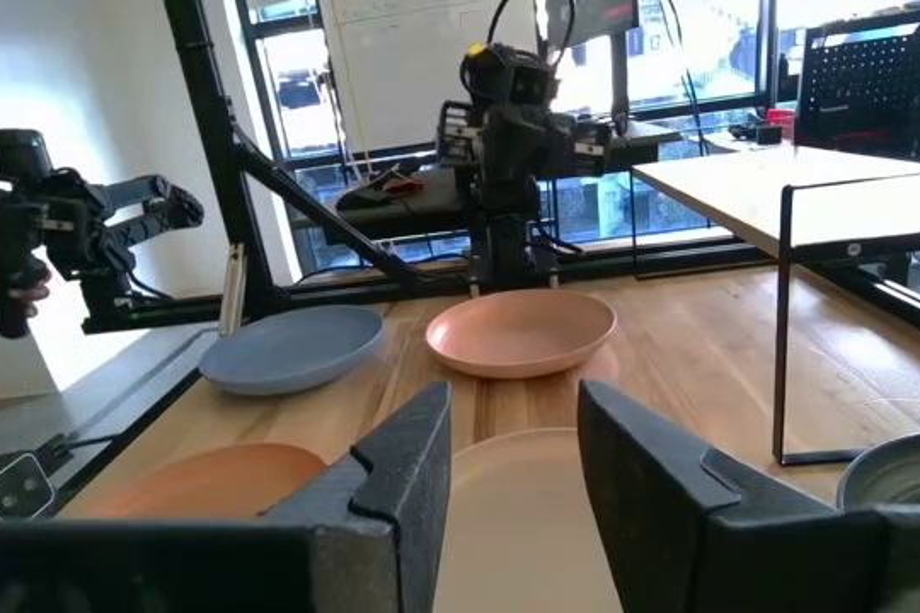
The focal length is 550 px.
For a student exercise: find the displacement, in the gripper frame, from the fingertips to the beige plate located at [525, 559]. Measure in inches. Digits only. Positive means right and up and forward.
=> [+0.9, -7.5, +5.9]
